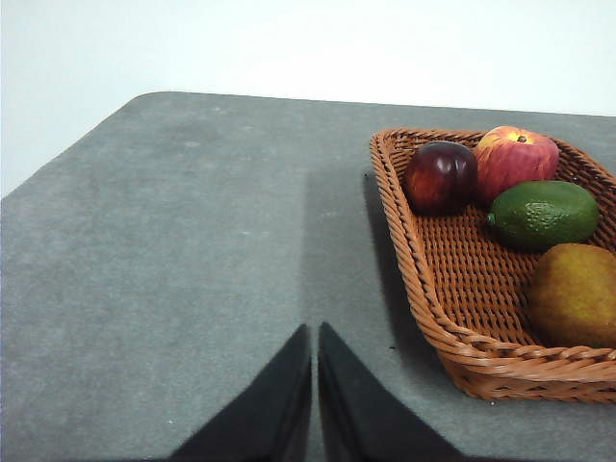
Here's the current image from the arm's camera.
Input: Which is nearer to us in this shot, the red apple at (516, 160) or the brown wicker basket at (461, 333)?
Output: the brown wicker basket
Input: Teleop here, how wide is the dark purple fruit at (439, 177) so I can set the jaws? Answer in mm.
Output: about 61 millimetres
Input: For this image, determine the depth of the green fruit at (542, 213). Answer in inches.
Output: about 12.7 inches
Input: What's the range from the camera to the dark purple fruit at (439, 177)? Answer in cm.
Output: about 36.0 centimetres
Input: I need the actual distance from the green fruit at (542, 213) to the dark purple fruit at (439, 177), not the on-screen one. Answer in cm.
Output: about 8.1 centimetres
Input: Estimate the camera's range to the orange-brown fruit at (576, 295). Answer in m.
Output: about 0.245 metres
